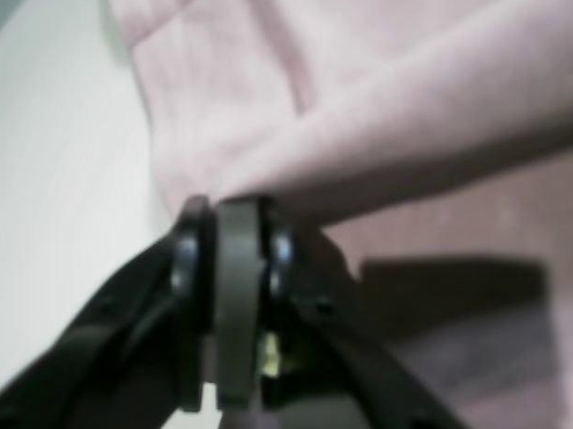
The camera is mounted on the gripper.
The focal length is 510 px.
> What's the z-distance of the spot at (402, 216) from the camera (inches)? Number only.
5.5
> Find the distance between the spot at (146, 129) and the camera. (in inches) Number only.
8.0
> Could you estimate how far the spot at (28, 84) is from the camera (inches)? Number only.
10.8
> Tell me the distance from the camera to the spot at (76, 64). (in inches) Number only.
9.8
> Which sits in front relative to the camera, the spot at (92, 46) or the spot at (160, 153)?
spot at (160, 153)
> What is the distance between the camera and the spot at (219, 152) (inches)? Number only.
6.8
